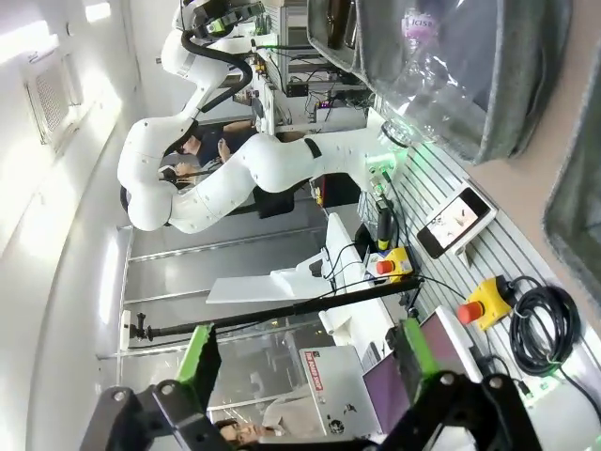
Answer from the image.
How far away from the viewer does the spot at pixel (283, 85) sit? ~2.13 meters.
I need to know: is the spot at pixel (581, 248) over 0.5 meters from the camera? Nope.
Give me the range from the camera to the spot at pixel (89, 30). ~2.68 meters.
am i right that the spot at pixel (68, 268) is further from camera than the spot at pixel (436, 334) Yep.
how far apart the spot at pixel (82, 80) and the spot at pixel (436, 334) ~3.52 meters.
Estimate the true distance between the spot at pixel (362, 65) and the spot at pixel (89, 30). ~3.73 meters.
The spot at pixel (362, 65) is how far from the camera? ~0.49 meters.
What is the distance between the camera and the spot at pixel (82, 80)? ~2.59 meters.
